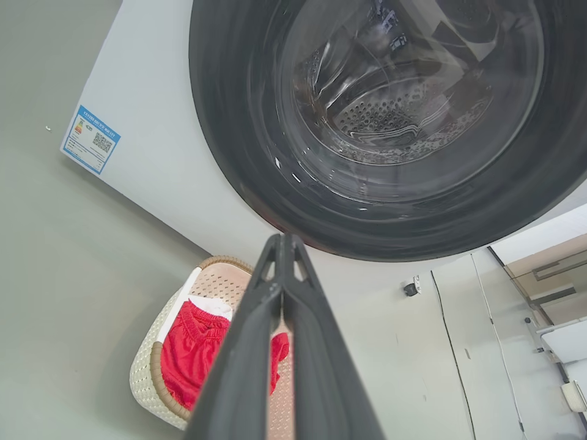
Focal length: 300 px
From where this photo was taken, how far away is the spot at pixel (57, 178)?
46.8 centimetres
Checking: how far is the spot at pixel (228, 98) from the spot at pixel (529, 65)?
33.6 centimetres
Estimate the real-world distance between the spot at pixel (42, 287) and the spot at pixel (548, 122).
66.9 centimetres
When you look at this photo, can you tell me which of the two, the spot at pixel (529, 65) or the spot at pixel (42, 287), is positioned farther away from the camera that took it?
the spot at pixel (42, 287)
